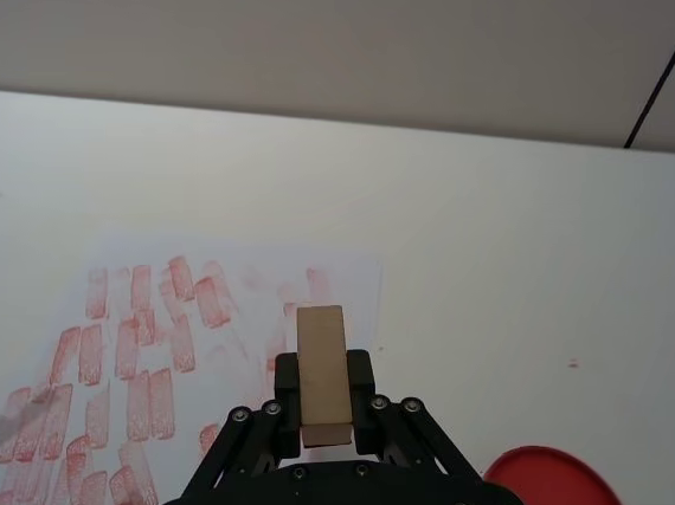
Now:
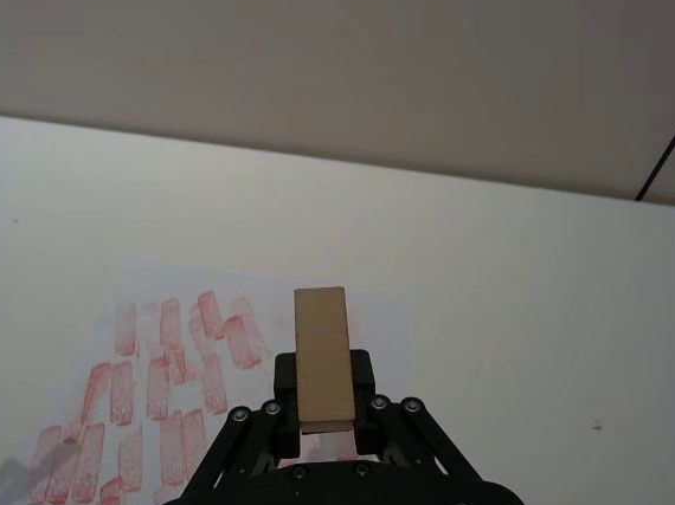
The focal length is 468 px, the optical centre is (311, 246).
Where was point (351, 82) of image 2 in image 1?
[322, 37]
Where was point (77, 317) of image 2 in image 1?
[50, 284]
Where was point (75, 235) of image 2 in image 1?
[50, 206]
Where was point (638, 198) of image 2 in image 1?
[627, 145]
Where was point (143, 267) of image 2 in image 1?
[117, 234]
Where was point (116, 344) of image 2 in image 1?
[87, 309]
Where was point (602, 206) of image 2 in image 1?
[587, 155]
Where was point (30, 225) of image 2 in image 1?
[6, 198]
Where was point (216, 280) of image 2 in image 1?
[188, 244]
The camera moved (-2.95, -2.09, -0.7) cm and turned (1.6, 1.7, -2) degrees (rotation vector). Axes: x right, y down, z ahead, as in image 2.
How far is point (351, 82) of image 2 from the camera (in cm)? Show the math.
Same point in image 1: (322, 37)
Lens distortion: small
Without the rotation = (322, 37) rotated by (-1.6, -1.7, 2) degrees = (315, 53)
Disparity in x = 315 - 351 = -36 px
Pixels from centre = 315 - 311 = 4 px
Depth = (focal length · move right - pixels from centre · move ahead) / disparity = (468 · (-2.95) - 4 · (-0.7)) / (-36) = (-1380.6 - (-2.8)) / (-36) = -1377.8 / (-36) = 38.3 cm
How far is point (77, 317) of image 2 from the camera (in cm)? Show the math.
Same point in image 1: (50, 284)
Lens distortion: small
Without the rotation = (50, 284) rotated by (-1.6, -1.7, 2) degrees = (29, 288)
Disparity in x = 29 - 77 = -48 px
Pixels from centre = 29 - 311 = -282 px
Depth = (focal length · move right - pixels from centre · move ahead) / disparity = (468 · (-2.95) - (-282) · (-0.7)) / (-48) = (-1380.6 - 197.4) / (-48) = -1578 / (-48) = 32.9 cm
